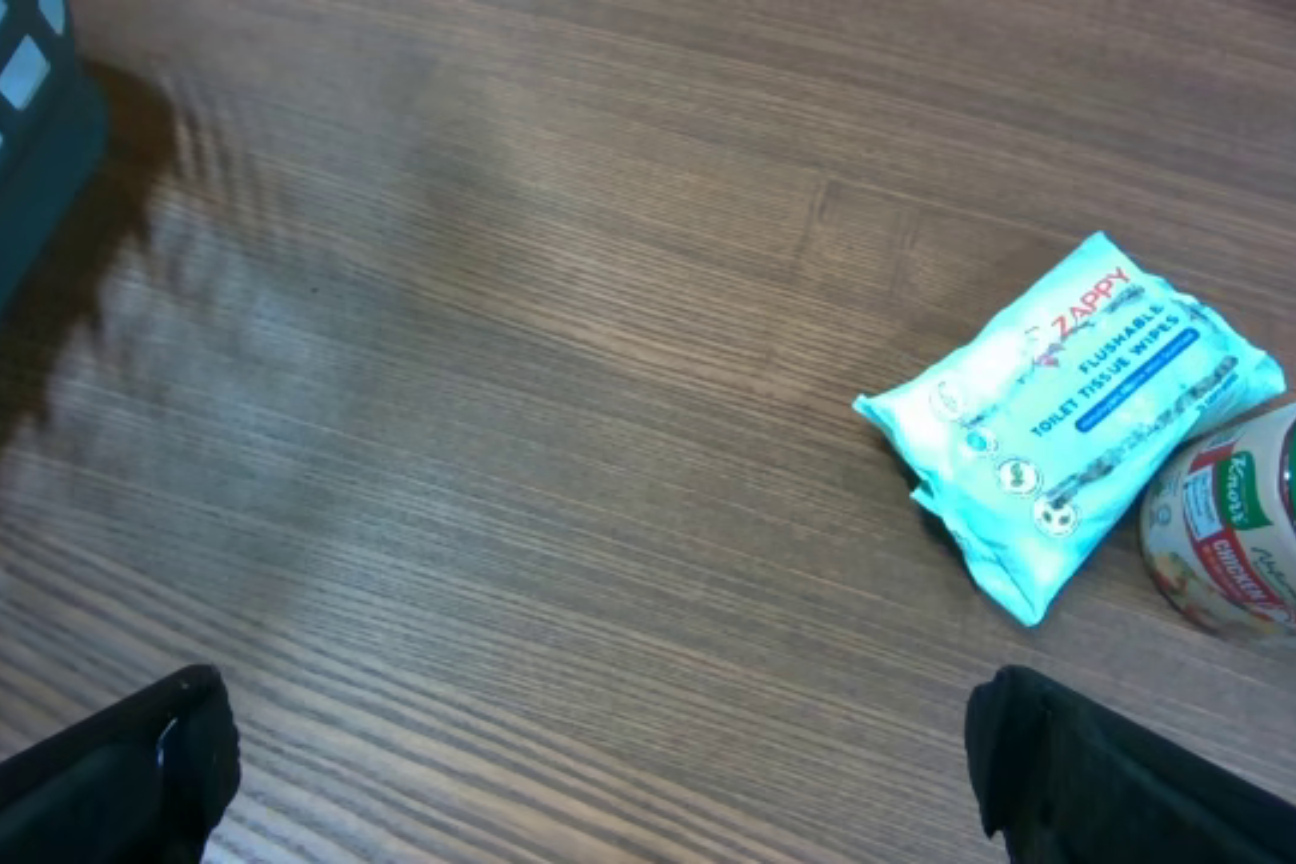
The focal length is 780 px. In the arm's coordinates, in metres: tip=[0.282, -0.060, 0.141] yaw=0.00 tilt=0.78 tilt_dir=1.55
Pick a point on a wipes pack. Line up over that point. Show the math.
Wipes pack: at (1035, 428)
Going straight down, the gripper lands at: (599, 702)
Gap right in the image ~ 0.133 m
Gap up in the image ~ 0.082 m
Image right, in the arm's axes = (cos(yaw), sin(yaw)) = (cos(0.00), sin(0.00)) = (1.000, 0.000)
Image up, in the arm's axes = (-sin(yaw), cos(yaw)) = (0.000, 1.000)
Move = gap right * image right + gap up * image up = 0.133 * (1.000, 0.000) + 0.082 * (0.000, 1.000) = (0.133, 0.082) m
New position = tip + move = (0.282, -0.060) + (0.133, 0.082) = (0.415, 0.022) m
Length of the move = sqrt(0.133**2 + 0.082**2) = 0.156 m
Lined up to begin with (within 0.02 m)? 0.156 >= 0.02, so no
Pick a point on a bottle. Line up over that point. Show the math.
Bottle: at (1261, 512)
Going straight down, the gripper lands at: (599, 702)
Gap right in the image ~ 0.175 m
Gap up in the image ~ 0.050 m
Image right, in the arm's axes = (cos(yaw), sin(yaw)) = (cos(0.00), sin(0.00)) = (1.000, 0.000)
Image up, in the arm's axes = (-sin(yaw), cos(yaw)) = (0.000, 1.000)
Move = gap right * image right + gap up * image up = 0.175 * (1.000, 0.000) + 0.050 * (0.000, 1.000) = (0.175, 0.050) m
New position = tip + move = (0.282, -0.060) + (0.175, 0.050) = (0.457, -0.010) m
Length of the move = sqrt(0.175**2 + 0.050**2) = 0.182 m
Lined up to begin with (within 0.02 m)? 0.182 >= 0.02, so no
